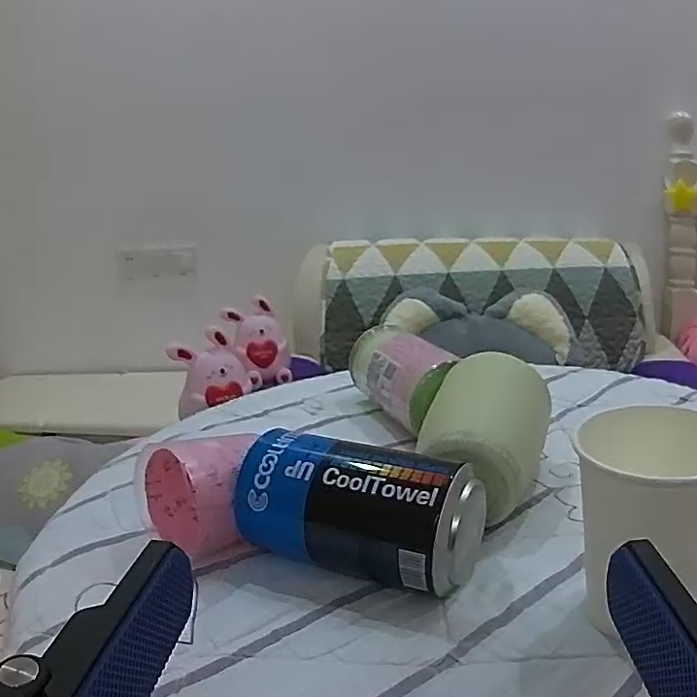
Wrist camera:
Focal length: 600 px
If the image were rotated 90 degrees counterclockwise, would the cup at (x=657, y=514) be below or above the CoolTowel can at (x=361, y=523)?
above

In a mirrored, selfie-style preview of this shot, which way from the green roll at (x=487, y=426) is the cup at (x=657, y=514): left or right?
left

Suppose I rotate this shot 90° clockwise to make it portrait. Will the green roll at (x=487, y=426) sit higher or lower in the frame than the CoolTowel can at (x=361, y=523)?
lower

